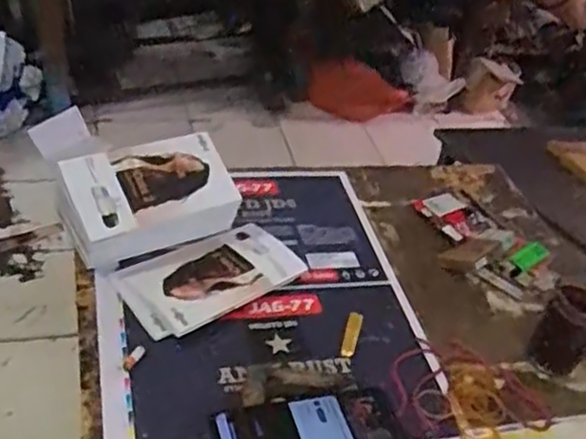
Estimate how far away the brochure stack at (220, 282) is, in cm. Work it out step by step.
Edges: (131, 310), (293, 251)
Actual span ≈ 18.8 cm
Span in pixels = √((293 - 131)² + (310 - 251)²) = 172 px
Focal length ≈ 700 px
Distance = focal length × actual span / span in pixels = 700 × 18.8 / 172 = 76.5 cm
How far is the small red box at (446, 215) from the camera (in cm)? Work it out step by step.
Edges: (411, 203), (489, 225)
Actual span ≈ 10.3 cm
Span in pixels = √((489 - 411)² + (225 - 203)²) = 81 px
Distance = focal length × actual span / span in pixels = 700 × 10.3 / 81 = 89.0 cm
